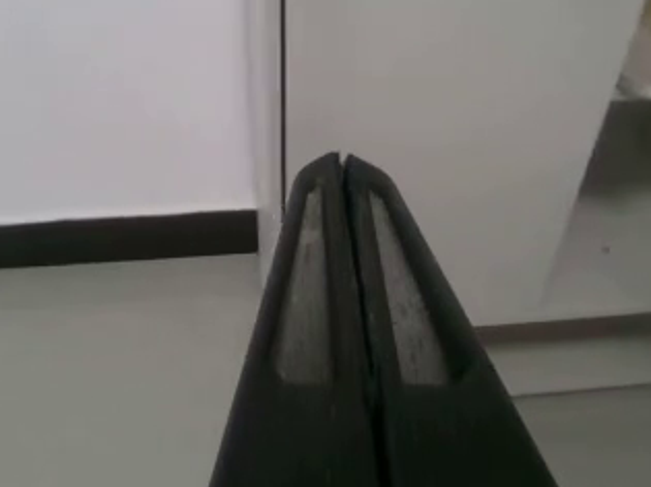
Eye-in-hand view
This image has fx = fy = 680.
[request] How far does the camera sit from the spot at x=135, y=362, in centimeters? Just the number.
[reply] 82.0
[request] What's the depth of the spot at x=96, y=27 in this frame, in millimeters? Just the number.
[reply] 712
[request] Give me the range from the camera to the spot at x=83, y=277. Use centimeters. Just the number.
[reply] 89.2
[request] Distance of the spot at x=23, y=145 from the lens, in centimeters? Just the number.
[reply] 78.9
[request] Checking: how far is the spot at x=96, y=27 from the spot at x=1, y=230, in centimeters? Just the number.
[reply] 31.0
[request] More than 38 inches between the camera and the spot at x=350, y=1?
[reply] no
